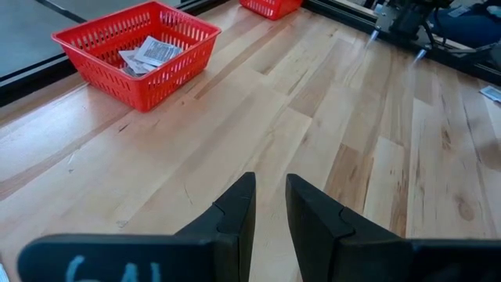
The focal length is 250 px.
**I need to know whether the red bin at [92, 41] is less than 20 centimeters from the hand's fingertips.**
No

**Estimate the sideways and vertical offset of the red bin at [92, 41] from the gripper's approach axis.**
Left: 19.6 centimeters; up: 6.7 centimeters

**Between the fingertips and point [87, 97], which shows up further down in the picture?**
The fingertips

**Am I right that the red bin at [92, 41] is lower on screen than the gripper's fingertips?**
No

